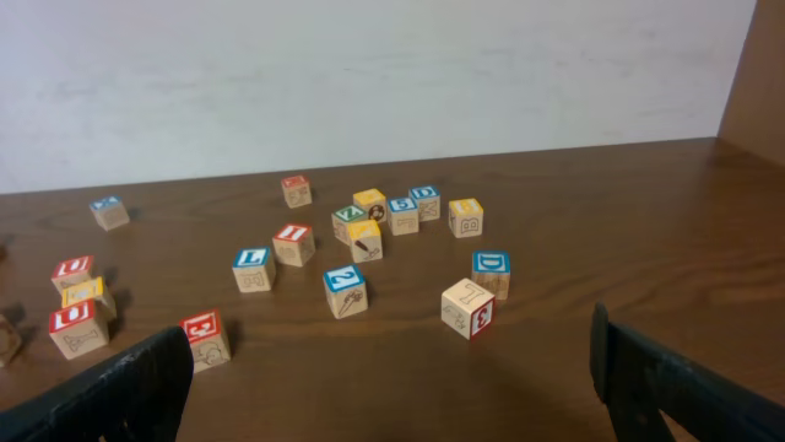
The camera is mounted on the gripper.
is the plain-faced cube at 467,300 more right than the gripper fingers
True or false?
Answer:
True
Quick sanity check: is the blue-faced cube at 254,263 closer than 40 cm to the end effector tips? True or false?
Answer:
True
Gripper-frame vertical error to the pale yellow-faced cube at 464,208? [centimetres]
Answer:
10.0 cm down
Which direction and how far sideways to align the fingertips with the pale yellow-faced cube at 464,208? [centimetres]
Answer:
8.0 cm to the right
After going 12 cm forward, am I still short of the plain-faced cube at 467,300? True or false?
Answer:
True
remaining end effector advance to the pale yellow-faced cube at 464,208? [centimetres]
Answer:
33.3 cm
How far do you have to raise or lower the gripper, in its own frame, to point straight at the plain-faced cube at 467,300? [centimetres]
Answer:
11.7 cm down
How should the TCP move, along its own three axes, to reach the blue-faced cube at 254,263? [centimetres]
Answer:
12.8 cm to the left, 12.1 cm down and 25.0 cm forward
